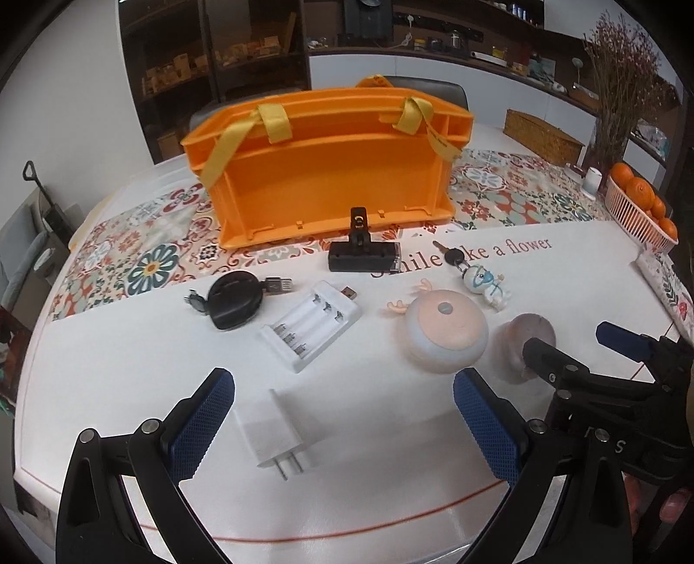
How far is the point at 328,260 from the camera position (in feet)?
0.918

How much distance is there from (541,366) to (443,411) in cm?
8.5

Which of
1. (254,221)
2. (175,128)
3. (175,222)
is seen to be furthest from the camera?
(175,128)

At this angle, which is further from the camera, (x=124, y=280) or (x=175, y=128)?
(x=175, y=128)

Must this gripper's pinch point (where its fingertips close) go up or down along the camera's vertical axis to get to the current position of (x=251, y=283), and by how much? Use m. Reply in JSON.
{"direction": "up", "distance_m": 0.045}

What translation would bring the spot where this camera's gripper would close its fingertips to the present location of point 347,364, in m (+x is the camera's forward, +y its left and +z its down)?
(0.075, -0.003, 0.020)

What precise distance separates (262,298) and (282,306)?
0.82 inches

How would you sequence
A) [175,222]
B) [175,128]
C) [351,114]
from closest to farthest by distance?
[351,114]
[175,222]
[175,128]

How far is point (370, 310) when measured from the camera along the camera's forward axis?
238 mm

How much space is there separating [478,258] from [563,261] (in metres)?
0.146

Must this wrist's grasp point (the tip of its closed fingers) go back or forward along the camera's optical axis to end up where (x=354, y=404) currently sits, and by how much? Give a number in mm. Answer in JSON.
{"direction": "forward", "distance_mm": 55}

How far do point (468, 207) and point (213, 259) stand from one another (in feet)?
1.151

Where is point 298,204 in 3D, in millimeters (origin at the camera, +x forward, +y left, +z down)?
(272, 49, -98)

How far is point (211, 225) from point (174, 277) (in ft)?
0.325

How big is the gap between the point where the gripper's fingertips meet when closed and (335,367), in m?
0.078

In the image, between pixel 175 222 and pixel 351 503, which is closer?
pixel 351 503

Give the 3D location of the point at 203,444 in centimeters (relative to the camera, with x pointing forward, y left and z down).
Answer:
(7.7, 5.2, 5.5)

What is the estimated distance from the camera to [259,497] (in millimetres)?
140

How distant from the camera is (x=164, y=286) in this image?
27.0 cm

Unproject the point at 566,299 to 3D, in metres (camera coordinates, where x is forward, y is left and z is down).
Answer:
(0.232, -0.260, 0.005)

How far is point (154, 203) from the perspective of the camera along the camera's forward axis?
421mm

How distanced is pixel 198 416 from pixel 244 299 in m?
0.154

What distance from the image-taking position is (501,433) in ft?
0.220

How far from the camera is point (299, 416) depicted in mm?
180

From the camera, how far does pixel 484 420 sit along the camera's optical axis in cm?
7.9

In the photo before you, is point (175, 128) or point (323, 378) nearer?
point (323, 378)

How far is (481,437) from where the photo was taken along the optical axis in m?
0.080
